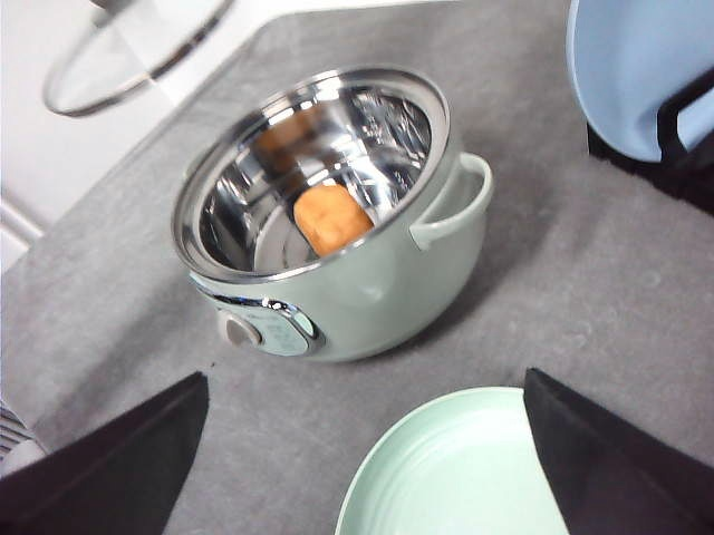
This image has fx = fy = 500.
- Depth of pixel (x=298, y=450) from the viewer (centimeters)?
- 39.5 cm.
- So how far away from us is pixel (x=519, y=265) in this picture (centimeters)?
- 42.3 cm.
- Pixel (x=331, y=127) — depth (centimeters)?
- 47.0 cm.
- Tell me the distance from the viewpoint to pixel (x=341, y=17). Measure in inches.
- 33.9 in.
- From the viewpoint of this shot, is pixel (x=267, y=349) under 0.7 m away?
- Yes.
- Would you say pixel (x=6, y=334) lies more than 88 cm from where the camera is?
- No.
